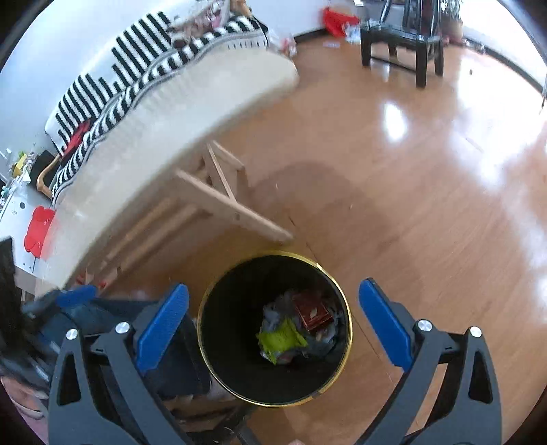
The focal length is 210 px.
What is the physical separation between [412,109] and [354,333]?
941 mm

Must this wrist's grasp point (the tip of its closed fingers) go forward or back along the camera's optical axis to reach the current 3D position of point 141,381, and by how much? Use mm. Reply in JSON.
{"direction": "back", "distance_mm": 88}

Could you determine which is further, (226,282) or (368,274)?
(368,274)

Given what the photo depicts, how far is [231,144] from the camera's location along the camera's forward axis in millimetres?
945

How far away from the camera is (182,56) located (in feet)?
2.263

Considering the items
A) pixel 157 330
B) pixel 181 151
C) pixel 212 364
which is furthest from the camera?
pixel 212 364

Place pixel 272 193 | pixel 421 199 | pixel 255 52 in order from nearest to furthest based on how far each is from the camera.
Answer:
1. pixel 255 52
2. pixel 421 199
3. pixel 272 193

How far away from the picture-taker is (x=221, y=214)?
43.7 cm

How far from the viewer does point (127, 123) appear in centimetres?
44.9

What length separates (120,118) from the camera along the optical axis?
742 mm

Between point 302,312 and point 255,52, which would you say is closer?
point 255,52

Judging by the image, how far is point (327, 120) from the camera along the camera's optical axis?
2.671 ft

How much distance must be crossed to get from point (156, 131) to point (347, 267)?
547mm

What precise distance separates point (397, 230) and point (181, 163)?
56.6 cm

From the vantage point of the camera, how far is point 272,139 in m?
0.866

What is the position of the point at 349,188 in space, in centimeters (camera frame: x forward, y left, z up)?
(64.2, -24.0, 11.7)

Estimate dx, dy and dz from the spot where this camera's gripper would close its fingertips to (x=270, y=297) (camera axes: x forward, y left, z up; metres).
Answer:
(0.362, 0.012, -0.140)

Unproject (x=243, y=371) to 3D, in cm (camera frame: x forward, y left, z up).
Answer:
(33.3, 6.0, -28.2)

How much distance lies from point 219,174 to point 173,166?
28.5cm

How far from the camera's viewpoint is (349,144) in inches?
28.29

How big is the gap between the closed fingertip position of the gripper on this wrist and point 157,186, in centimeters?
19.2

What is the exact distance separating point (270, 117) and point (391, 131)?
0.577 m

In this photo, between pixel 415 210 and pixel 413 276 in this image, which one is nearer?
pixel 413 276

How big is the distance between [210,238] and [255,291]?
1.285 feet

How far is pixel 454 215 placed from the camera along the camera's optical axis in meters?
0.475

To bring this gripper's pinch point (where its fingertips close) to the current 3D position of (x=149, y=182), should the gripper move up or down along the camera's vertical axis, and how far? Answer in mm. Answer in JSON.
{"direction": "up", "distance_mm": 87}

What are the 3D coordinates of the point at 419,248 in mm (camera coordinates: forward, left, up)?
(491, -409, -66)
